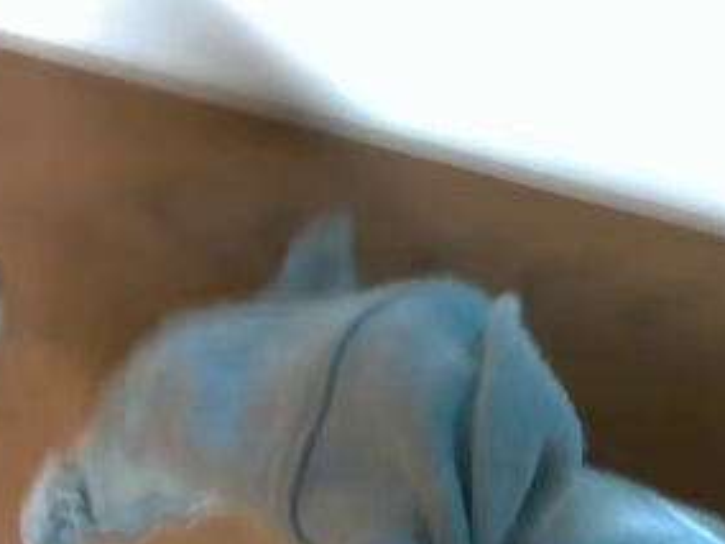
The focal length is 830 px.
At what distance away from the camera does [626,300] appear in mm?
667

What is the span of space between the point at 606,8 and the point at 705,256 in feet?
0.96

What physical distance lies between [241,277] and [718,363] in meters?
0.40

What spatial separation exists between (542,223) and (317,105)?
20.4 centimetres

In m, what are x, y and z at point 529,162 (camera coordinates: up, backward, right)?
(0.091, -0.672, 0.139)

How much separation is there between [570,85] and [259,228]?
0.24m

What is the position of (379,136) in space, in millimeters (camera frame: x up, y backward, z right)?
(107, -659, 15)

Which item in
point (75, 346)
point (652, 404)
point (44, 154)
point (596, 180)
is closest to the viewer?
point (75, 346)

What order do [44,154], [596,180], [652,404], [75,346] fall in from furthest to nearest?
[596,180] > [652,404] > [44,154] > [75,346]

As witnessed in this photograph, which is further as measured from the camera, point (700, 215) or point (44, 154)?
point (700, 215)

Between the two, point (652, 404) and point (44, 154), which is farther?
point (652, 404)

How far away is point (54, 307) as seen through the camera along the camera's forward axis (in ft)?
1.77

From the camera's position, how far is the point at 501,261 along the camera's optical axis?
64.7 cm

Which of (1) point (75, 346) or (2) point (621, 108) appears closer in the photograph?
(1) point (75, 346)

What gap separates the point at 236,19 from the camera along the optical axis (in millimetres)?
563

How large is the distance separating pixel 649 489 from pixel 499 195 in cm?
25.7

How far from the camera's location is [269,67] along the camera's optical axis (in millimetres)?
602

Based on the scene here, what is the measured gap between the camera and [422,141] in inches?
26.05

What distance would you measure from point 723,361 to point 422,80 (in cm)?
34.5

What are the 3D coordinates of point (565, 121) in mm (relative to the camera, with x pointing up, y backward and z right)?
(116, -621, 157)

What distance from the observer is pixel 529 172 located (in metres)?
0.69

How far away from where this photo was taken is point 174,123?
2.014 ft

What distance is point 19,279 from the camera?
0.54 meters
